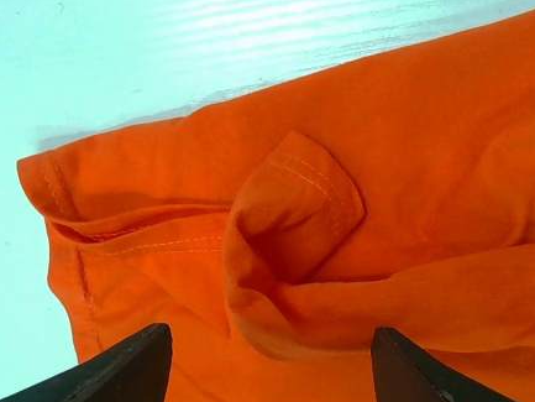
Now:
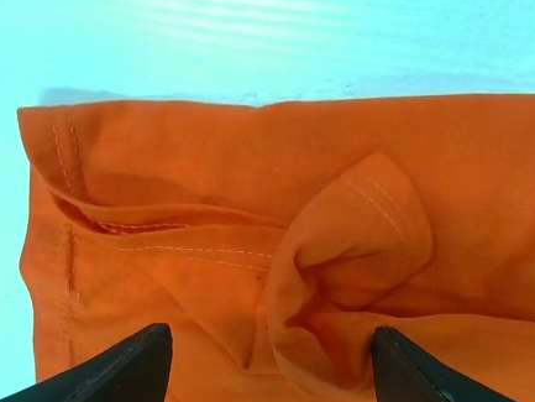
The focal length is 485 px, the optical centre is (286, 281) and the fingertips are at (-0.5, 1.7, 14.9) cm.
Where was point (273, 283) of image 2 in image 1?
[222, 259]
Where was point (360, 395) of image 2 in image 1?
[330, 352]
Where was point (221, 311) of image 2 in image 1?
[200, 292]
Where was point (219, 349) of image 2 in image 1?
[209, 326]
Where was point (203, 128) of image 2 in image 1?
[150, 143]
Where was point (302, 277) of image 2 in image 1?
[252, 250]
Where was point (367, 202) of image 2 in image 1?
[291, 174]
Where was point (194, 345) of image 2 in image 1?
[191, 327]
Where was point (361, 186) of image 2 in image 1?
[283, 162]
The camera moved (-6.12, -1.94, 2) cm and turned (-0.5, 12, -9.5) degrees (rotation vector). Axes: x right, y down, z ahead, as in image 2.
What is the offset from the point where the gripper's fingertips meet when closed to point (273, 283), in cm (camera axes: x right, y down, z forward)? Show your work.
In image 1: (222, 259)
Lens distortion: small
Without the rotation = (222, 259) rotated by (0.5, -12, 9.5) degrees = (120, 234)
Shift in x = 120 - 273 = -153 px
Pixels from centre = 120 - 286 = -166 px
Depth = (focal length × move right - pixels from centre × move ahead) / shift = (485 × (-6.12) - (-166) × 2) / (-153) = (-2968.2 - (-332)) / (-153) = -2636.2 / (-153) = 17.2 cm
Right of the camera = (x - centre x) × depth / focal length = (273 - 286) × 17.2 / 485 = -0.5 cm
Down from the camera = (y - centre y) × depth / focal length = (283 - 281) × 17.2 / 485 = 0.1 cm
Offset = (right, down, depth) - fingertips = (-0.5, 0.1, 17.2) - (-0.5, 1.7, 14.9) = (0.0, -1.6, 2.3) cm
Between the fingers? no
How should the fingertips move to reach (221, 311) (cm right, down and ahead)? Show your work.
In image 1: (200, 292)
Lens distortion: small
Without the rotation = (200, 292) rotated by (0.5, -12, 9.5) degrees = (90, 264)
Shift in x = 90 - 221 = -131 px
Pixels from centre = 90 - 286 = -196 px
Depth = (focal length × move right - pixels from centre × move ahead) / shift = (485 × (-6.12) - (-196) × 2) / (-131) = (-2968.2 - (-392)) / (-131) = -2576.2 / (-131) = 19.7 cm
Right of the camera = (x - centre x) × depth / focal length = (221 - 286) × 19.7 / 485 = -2.6 cm
Down from the camera = (y - centre y) × depth / focal length = (311 - 281) × 19.7 / 485 = 1.2 cm
Offset = (right, down, depth) - fingertips = (-2.6, 1.2, 19.7) - (-0.5, 1.7, 14.9) = (-2.1, -0.5, 4.8) cm
Between the fingers? no
